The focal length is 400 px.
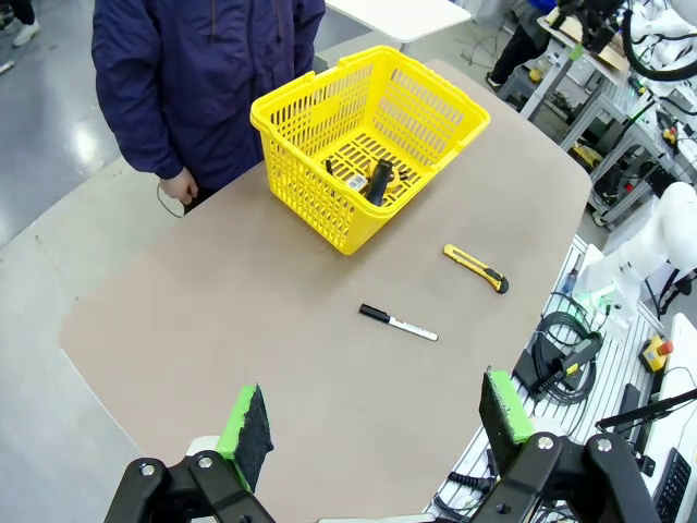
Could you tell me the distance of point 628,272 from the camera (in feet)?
2.684

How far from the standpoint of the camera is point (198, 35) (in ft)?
1.859

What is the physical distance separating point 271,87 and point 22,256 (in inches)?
56.69

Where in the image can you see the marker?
[400,325]

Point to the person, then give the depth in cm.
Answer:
(208, 76), 63.4 cm

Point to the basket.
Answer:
[370,143]

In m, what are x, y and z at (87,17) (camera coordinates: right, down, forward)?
(-2.067, -1.977, 2.222)

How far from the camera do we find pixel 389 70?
69.6 centimetres

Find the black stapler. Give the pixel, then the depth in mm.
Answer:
(380, 180), 667 mm

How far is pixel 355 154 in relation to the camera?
30.40 inches

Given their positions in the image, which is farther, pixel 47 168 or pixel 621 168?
pixel 621 168

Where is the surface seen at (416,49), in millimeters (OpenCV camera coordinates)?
(559, -1688, 2756)

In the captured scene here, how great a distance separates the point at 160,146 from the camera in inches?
28.13

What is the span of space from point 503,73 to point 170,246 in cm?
274.9

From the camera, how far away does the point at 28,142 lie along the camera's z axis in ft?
5.274

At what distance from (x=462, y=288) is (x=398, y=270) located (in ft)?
0.408

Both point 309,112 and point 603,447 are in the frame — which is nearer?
point 603,447

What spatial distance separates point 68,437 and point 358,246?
130.6 centimetres

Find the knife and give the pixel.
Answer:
[476, 269]

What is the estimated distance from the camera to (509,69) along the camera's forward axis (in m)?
2.430

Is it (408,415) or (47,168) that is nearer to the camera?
(408,415)

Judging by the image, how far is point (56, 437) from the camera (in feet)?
3.512

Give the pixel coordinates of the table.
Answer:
[252, 328]
